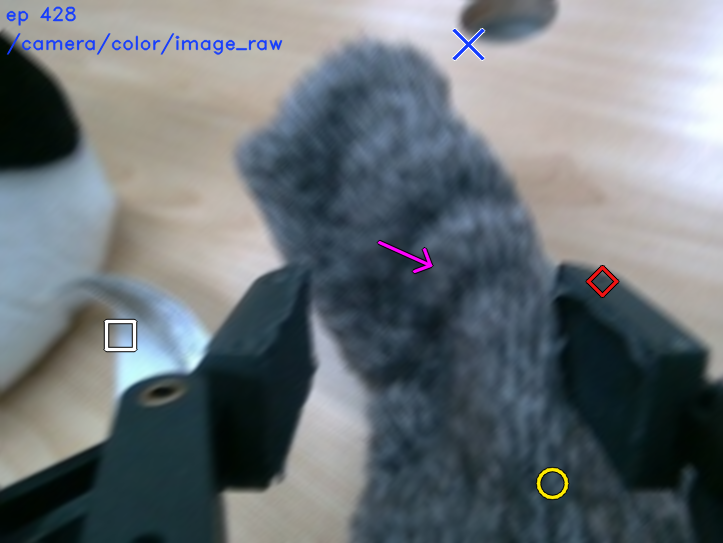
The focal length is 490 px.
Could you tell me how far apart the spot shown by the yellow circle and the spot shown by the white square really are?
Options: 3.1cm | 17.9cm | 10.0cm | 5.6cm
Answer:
17.9cm
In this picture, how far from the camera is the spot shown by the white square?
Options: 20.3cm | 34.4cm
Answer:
20.3cm
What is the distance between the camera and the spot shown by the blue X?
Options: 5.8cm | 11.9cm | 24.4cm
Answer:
24.4cm
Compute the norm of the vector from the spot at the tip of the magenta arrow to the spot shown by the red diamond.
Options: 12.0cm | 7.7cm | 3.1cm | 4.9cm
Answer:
3.1cm
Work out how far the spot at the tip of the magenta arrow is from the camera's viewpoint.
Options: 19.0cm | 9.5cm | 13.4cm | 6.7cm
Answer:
9.5cm
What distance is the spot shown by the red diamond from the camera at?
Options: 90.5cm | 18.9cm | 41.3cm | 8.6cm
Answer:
8.6cm
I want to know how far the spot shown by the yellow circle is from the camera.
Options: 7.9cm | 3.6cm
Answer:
7.9cm
